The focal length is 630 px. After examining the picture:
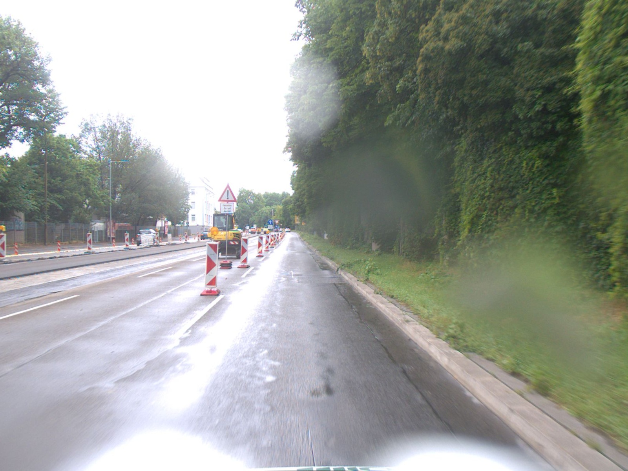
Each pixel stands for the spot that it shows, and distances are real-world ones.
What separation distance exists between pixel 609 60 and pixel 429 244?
1521 cm

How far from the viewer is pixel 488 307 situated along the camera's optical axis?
9.99 m

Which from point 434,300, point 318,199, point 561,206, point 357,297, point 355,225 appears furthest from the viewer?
point 318,199

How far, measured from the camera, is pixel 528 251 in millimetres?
13951

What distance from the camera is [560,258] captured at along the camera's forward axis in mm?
13508

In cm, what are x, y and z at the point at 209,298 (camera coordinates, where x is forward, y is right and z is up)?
(1524, -252, -145)

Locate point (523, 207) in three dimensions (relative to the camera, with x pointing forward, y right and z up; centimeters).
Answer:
(1387, 459, 59)

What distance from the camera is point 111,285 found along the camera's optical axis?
60.1ft

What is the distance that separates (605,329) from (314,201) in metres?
63.7

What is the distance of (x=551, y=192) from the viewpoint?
13407 millimetres

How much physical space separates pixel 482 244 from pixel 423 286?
2.02 metres

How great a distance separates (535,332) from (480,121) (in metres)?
7.17

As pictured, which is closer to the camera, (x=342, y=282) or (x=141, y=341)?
(x=141, y=341)

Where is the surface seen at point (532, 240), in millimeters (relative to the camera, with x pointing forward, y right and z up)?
(13869, 4780, -95)

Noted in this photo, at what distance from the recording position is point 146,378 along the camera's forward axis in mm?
6787

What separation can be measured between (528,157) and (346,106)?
11143 millimetres

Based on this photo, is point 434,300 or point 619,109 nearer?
point 619,109

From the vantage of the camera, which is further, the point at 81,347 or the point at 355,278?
the point at 355,278

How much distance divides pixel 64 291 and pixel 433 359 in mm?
11565

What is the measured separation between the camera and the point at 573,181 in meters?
12.8

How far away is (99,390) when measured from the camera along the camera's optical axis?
6491mm

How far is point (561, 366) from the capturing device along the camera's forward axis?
228 inches

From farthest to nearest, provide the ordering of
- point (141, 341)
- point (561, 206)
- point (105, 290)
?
point (105, 290) > point (561, 206) > point (141, 341)
